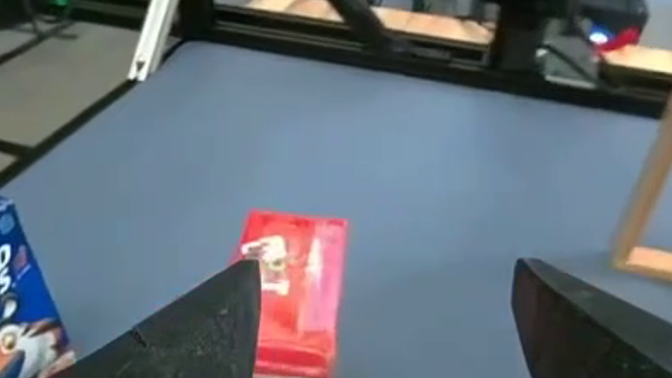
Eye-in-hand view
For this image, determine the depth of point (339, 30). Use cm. 64.9 cm
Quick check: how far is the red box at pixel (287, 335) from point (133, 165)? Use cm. 32.4 cm
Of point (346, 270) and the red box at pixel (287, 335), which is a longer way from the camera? Point (346, 270)
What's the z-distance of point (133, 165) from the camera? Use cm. 46.3 cm
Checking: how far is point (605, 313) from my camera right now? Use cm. 7.9 cm
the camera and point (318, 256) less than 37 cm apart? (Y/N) Y
